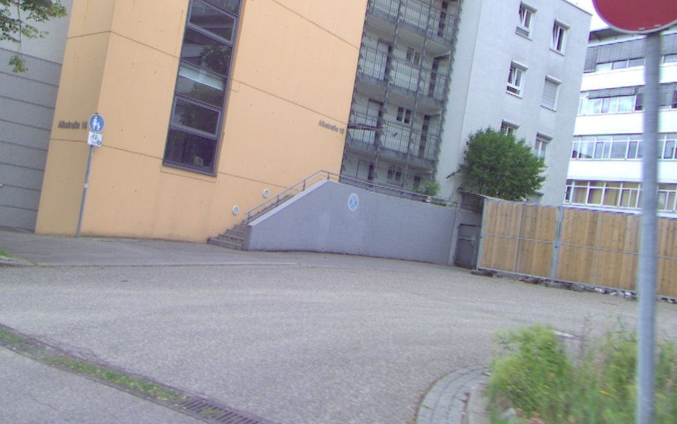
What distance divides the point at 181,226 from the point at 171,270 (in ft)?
19.9

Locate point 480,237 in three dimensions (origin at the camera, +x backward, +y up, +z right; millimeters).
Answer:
(-21013, -842, 4800)

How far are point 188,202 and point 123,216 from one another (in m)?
2.15

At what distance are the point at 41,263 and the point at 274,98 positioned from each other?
11030 millimetres

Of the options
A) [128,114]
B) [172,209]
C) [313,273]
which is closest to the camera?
[313,273]

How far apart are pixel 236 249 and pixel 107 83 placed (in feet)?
18.1

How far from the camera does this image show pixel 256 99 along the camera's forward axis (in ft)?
58.4

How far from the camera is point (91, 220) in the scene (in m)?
13.8

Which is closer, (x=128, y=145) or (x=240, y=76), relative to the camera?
(x=128, y=145)

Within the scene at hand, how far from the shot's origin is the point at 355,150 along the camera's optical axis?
2558 centimetres

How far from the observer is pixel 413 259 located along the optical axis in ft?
70.0

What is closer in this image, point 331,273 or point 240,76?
point 331,273

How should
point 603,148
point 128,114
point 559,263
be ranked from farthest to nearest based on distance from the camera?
point 603,148 → point 559,263 → point 128,114

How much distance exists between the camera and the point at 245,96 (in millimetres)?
17454

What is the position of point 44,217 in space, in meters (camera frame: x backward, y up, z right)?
(-14.61, -0.14, -7.81)

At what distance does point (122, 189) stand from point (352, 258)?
24.5 ft

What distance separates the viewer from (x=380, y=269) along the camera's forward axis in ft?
51.1

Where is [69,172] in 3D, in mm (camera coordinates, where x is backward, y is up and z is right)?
(-14083, 966, -6834)

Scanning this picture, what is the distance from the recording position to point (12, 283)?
275 inches

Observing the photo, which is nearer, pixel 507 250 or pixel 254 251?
pixel 254 251

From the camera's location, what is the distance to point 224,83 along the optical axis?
17.1 meters

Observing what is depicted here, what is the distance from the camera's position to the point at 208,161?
18.5 metres

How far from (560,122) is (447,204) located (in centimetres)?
844
